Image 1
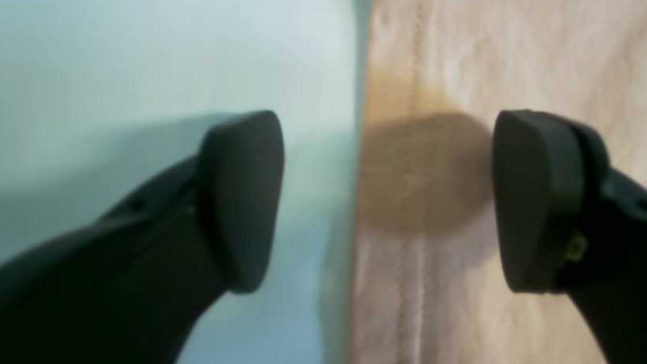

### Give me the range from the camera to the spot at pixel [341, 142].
~4.6 in

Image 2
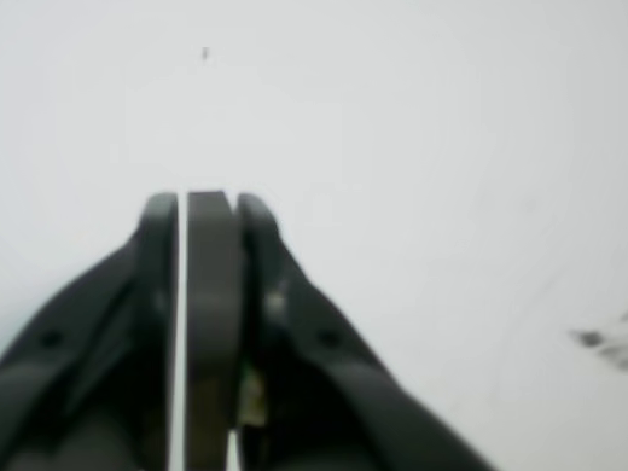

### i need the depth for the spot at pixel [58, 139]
~8.1 in

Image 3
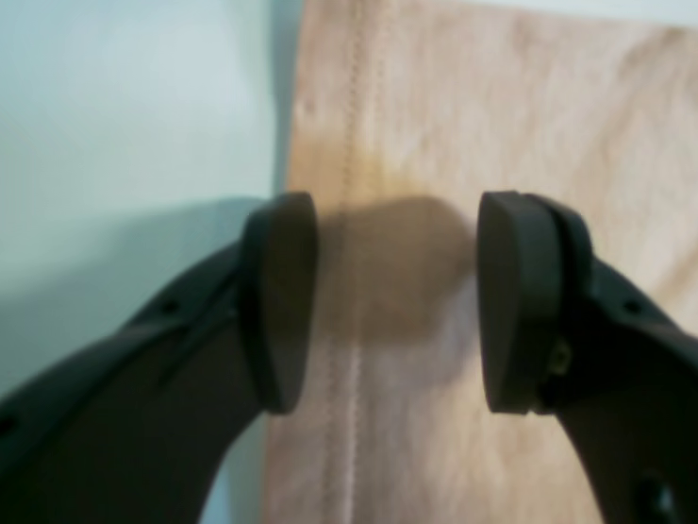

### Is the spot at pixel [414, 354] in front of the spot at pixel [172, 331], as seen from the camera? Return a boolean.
false

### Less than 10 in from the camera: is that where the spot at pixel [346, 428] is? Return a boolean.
true

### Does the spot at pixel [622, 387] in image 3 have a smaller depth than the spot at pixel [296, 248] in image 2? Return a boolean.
true

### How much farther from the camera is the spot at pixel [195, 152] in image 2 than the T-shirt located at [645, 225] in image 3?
2.9 in

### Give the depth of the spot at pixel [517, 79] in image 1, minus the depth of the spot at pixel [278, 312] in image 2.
0.9 in

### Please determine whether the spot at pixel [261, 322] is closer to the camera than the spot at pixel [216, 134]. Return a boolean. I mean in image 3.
true

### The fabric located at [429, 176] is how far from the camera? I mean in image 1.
~4.5 in

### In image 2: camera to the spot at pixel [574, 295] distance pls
~6.5 in

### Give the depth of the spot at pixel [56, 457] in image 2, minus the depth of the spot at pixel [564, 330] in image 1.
-1.4 in

